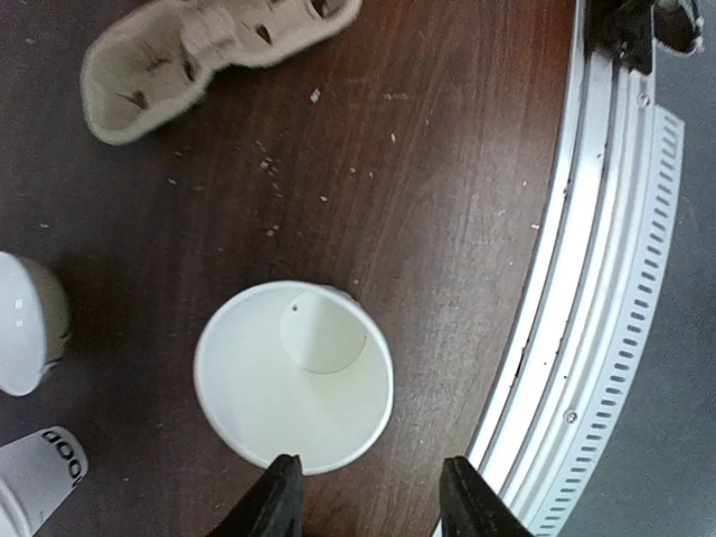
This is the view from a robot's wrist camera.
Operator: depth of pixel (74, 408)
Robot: 0.272 metres
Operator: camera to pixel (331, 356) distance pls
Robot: 0.262 metres
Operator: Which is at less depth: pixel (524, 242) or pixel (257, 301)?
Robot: pixel (257, 301)
